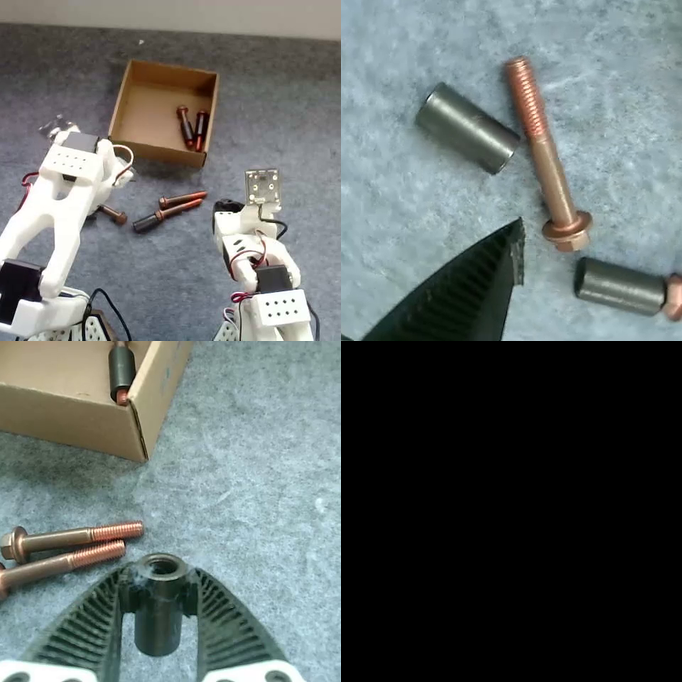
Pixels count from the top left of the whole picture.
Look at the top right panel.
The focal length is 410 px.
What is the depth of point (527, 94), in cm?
14.3
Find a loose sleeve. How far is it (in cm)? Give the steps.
Position in the image: (465, 128)
Endpoints: (425, 100), (509, 159)
Span in pixels = √((509 - 425)² + (159 - 100)²) = 103 px
Real span ≈ 3.4 cm
Distance from the camera = focal length × real span / span in pixels = 410 × 3.4 / 103 = 13.5 cm
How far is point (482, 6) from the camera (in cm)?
13.7
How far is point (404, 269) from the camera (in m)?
0.181
